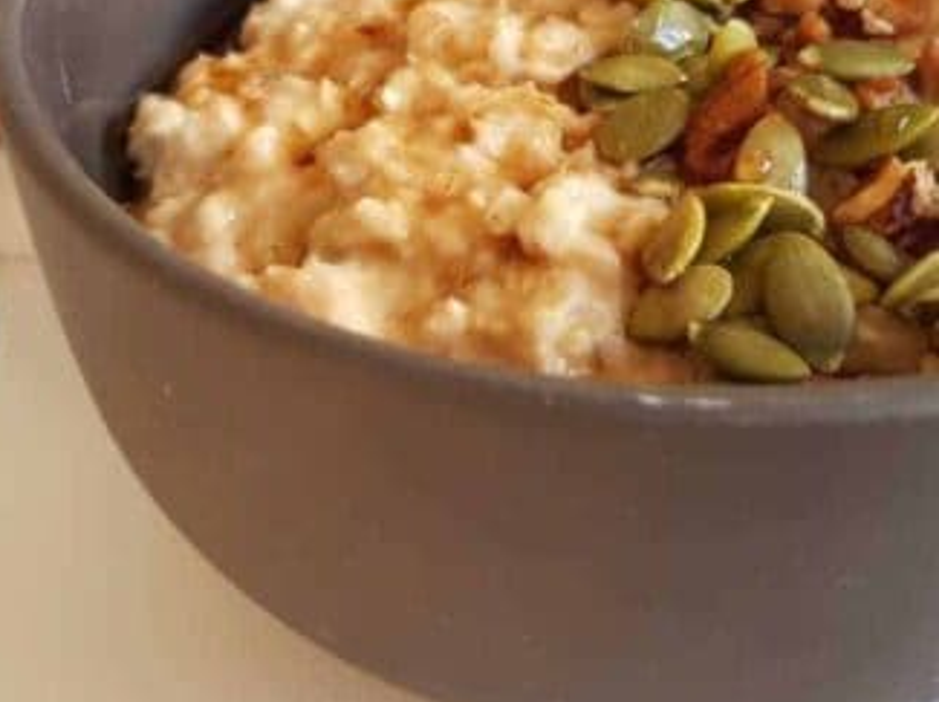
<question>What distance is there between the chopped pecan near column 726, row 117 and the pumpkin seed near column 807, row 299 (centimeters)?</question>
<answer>Just about 3 centimeters.</answer>
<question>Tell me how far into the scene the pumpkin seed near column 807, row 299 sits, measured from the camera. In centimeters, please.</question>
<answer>Its depth is about 29 centimeters.</answer>
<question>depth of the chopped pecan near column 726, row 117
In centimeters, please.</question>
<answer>Looks like 31 centimeters.</answer>
